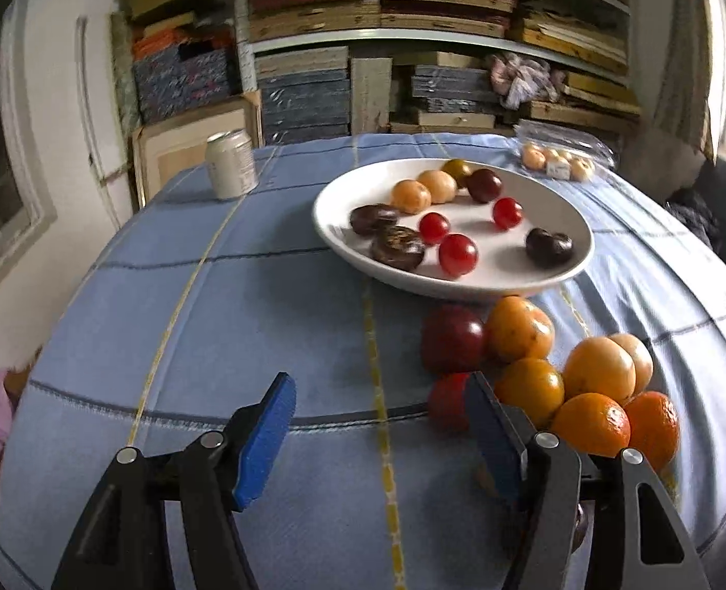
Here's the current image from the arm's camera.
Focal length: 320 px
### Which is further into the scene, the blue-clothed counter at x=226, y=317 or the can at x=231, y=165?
The can.

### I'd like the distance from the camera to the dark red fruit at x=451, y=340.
6.1 inches.

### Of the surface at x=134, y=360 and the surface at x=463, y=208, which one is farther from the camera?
The surface at x=463, y=208.

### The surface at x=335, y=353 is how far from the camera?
7.6 inches.

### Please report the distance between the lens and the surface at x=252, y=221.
13.1 inches.

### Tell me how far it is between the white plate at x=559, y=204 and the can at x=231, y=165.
15.4 inches.

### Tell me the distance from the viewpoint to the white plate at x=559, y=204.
10.8 inches.

